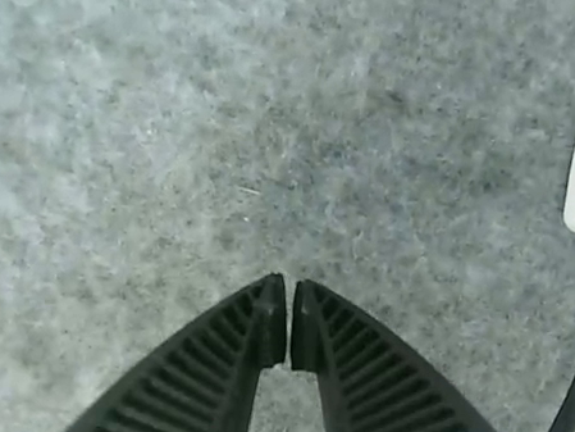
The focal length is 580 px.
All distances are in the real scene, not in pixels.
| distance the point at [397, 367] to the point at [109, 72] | 96 mm. |
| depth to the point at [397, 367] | 100 mm. |
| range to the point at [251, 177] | 143 mm. |
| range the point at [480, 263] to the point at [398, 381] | 59 mm. |
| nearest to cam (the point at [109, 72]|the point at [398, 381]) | The point at [398, 381]. |
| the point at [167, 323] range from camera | 147 mm. |
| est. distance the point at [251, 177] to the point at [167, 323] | 42 mm. |
